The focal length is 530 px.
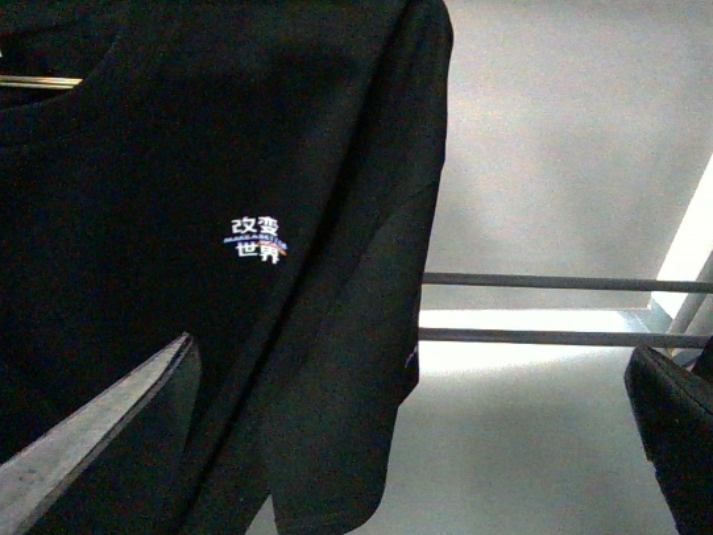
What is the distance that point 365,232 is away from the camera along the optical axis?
30.8cm

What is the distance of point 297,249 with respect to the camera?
1.032 feet

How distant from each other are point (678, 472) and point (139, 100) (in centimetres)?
24.6

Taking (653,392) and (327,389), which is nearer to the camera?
(653,392)

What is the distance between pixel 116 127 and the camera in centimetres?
24.6

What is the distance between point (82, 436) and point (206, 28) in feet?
0.693

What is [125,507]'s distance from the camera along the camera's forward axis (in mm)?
76

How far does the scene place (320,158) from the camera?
28.8 centimetres

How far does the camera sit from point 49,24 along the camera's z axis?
233 mm

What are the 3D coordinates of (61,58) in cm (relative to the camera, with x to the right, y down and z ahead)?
(-13.6, -9.6, 23.9)

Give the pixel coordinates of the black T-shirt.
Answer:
(139, 227)

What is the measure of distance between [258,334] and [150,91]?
15.2cm

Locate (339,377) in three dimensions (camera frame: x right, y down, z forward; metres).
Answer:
(-0.010, 0.066, 0.318)

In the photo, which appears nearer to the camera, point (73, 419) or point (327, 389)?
point (73, 419)

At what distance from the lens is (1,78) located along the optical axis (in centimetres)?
23.8

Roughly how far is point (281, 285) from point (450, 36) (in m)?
0.170

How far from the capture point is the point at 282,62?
252 millimetres
